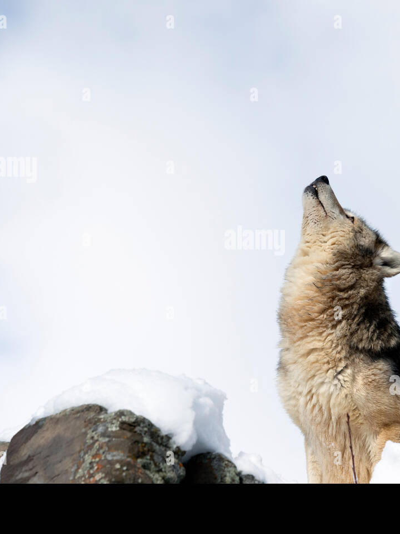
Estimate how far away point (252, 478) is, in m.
4.414
